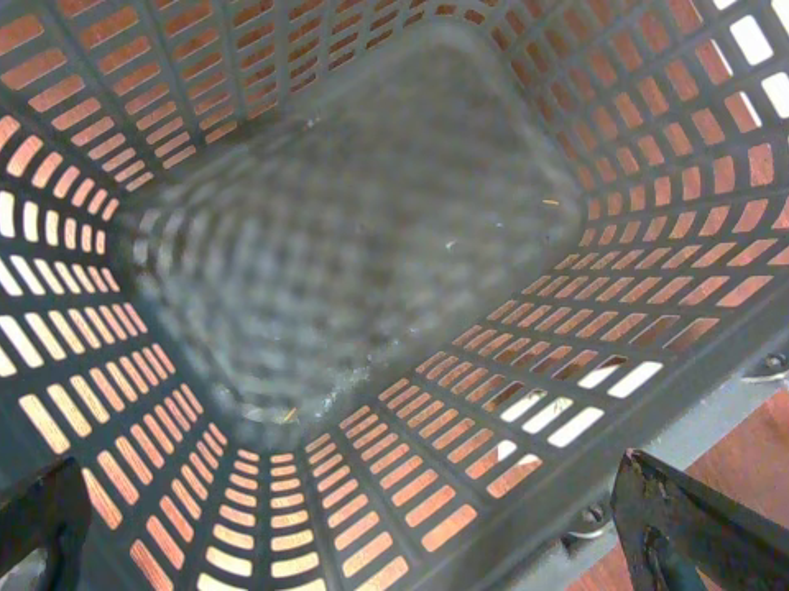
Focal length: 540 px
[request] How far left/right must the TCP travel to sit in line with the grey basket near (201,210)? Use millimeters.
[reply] 123mm to the left
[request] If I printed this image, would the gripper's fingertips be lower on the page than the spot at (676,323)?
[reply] yes
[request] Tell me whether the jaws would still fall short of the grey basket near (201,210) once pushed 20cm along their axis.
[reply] yes
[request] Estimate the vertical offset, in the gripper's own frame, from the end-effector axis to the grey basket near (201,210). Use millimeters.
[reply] 53mm down
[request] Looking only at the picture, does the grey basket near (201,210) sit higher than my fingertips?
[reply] yes
